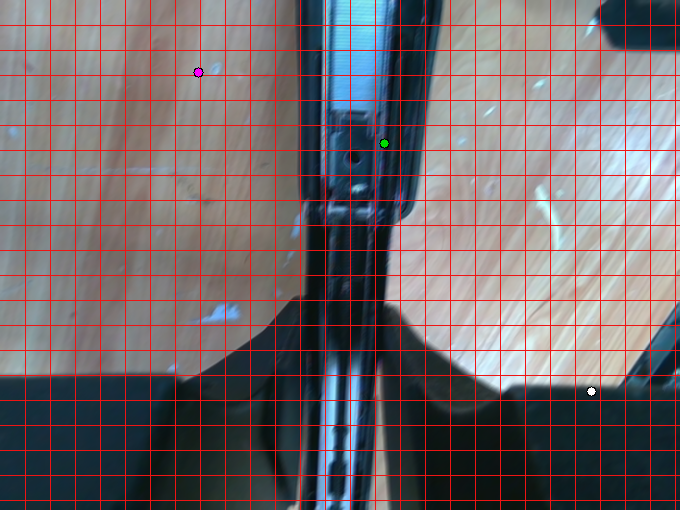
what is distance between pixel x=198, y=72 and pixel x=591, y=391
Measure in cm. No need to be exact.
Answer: Approximately 12 centimeters.
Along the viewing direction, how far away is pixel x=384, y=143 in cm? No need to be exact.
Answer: Approximately 10 centimeters.
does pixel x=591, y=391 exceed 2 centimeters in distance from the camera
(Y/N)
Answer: Y.
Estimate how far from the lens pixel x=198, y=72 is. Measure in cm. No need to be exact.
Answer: Approximately 12 centimeters.
